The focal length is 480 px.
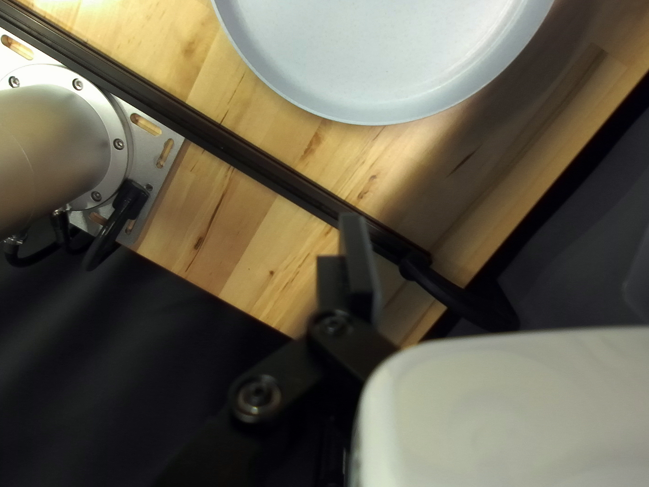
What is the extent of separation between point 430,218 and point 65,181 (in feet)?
0.969

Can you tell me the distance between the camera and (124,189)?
16.53 inches

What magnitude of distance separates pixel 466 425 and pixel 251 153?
13.85 inches

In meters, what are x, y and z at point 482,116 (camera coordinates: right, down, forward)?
(0.125, -0.101, 0.385)

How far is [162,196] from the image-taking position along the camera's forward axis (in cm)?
43.0

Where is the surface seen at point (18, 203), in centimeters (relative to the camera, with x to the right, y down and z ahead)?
(-19.5, -2.5, 29.6)

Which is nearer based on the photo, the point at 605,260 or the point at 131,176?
the point at 605,260

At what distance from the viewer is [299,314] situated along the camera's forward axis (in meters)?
0.469

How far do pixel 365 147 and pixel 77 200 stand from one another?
10.30 inches

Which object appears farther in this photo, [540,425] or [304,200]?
[304,200]

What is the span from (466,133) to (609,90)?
10.7cm

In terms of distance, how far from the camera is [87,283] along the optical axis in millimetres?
471

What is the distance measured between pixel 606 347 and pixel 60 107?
384 mm

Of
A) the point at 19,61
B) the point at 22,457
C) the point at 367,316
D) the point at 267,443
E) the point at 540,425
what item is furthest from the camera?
the point at 19,61

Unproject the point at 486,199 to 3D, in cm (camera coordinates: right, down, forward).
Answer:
(13.7, -3.7, 41.2)

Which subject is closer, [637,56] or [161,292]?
[637,56]

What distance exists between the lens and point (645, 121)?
1.251ft

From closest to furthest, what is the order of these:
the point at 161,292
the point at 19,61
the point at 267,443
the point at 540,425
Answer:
the point at 540,425 → the point at 267,443 → the point at 19,61 → the point at 161,292

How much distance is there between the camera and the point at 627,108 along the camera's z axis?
1.230ft

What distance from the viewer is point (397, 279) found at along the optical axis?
440mm

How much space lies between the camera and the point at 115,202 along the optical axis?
1.384ft

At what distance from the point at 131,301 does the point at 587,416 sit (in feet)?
1.531

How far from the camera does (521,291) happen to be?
42.7 centimetres
